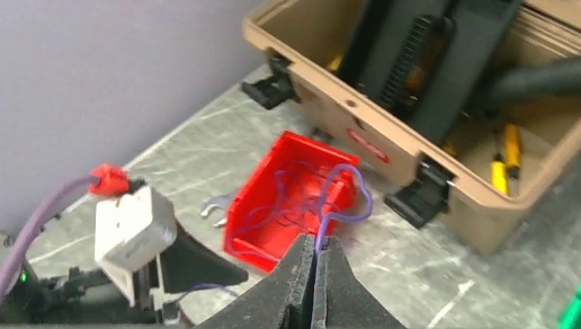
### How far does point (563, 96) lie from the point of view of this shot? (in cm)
That's 54.2 cm.

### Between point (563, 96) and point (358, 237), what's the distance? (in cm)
That's roughly 31.0 cm.

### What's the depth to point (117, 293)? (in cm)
36.0 cm, roughly.

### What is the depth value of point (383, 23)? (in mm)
Close to 706 mm.

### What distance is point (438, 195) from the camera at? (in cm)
51.9 cm.

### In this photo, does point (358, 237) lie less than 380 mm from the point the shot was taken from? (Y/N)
N

